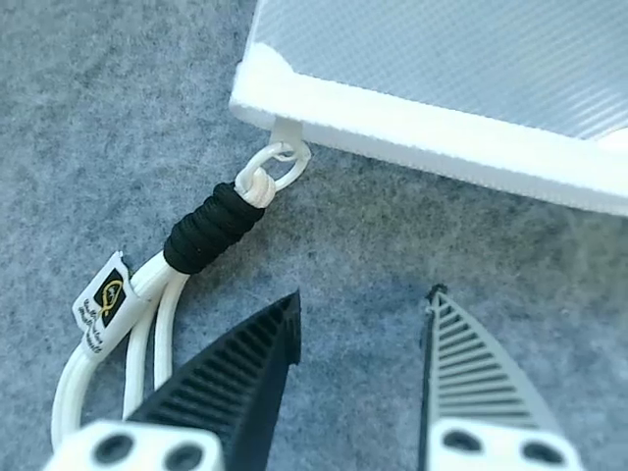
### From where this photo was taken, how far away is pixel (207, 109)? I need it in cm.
15 centimeters

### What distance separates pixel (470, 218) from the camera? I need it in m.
0.13 meters

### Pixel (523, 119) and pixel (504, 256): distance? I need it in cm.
4 centimeters

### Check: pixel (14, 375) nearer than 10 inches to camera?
Yes

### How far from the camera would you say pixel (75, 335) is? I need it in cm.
16 centimeters

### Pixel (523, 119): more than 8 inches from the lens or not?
No

